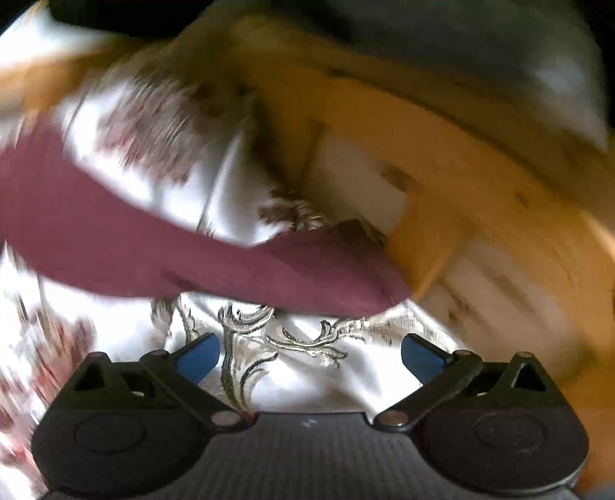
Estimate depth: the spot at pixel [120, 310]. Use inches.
6.0
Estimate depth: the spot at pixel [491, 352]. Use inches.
7.3
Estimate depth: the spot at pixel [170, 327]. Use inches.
6.1
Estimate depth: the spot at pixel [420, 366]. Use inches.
4.2
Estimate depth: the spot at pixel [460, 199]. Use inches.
6.9
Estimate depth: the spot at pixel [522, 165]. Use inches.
5.0
